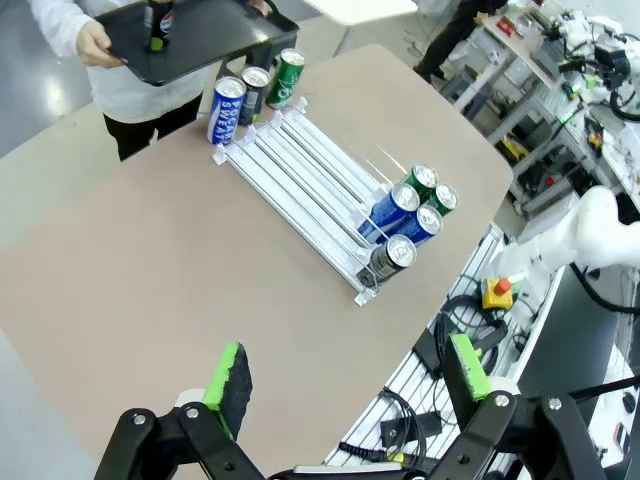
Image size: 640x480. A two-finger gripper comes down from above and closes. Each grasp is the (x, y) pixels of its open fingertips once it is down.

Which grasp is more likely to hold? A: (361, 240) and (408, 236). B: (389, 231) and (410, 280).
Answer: B

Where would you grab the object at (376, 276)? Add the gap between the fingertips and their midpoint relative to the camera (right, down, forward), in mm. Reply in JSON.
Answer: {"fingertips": [[382, 236], [397, 281]], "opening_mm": 77, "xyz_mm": [112, 22, 564]}

